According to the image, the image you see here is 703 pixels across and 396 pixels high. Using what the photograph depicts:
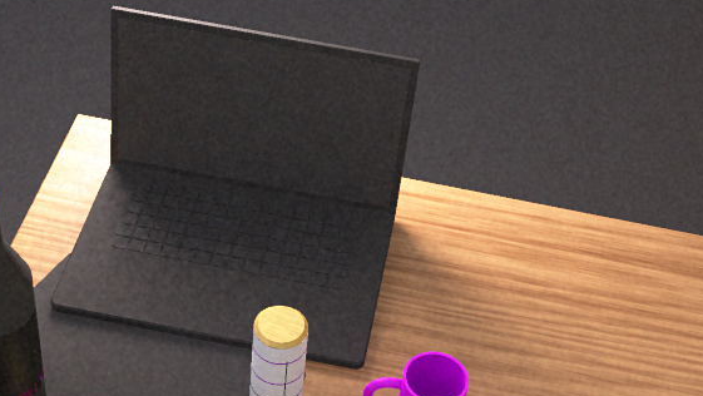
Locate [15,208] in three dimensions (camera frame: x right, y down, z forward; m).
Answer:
(-0.668, 0.021, 2.716)

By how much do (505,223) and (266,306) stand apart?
0.321 meters

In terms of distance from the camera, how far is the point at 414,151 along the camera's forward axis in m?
2.933

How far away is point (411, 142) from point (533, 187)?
278 mm

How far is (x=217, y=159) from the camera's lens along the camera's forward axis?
1.605 m

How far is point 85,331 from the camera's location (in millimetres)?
1466

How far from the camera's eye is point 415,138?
2.962 m

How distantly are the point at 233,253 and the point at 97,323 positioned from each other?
0.174m

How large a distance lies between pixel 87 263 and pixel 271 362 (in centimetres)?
30.2

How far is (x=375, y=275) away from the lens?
1.543 metres

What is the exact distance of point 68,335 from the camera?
4.792 feet

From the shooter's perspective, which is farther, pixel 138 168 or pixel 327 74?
pixel 138 168

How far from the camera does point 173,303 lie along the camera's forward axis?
1.488 metres

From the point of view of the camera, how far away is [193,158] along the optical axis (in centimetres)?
161.0

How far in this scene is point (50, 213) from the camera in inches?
62.32

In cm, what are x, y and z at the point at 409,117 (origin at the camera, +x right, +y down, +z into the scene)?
(6.4, -9.0, 152.8)

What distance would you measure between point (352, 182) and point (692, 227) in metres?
1.434

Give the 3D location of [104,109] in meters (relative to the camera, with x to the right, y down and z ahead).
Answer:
(-0.532, -0.190, 2.942)

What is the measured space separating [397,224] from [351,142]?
12.4 cm
